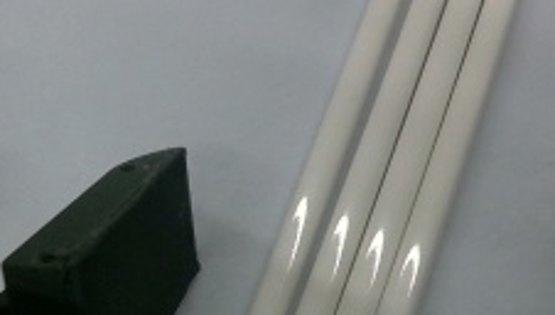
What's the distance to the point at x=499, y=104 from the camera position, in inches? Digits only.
4.3
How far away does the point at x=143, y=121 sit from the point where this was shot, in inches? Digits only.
4.8
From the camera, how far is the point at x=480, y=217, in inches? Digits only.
4.0
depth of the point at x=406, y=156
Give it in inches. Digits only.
4.0
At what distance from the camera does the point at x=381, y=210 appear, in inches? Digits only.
3.9
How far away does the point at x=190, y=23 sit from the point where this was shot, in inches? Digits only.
5.2
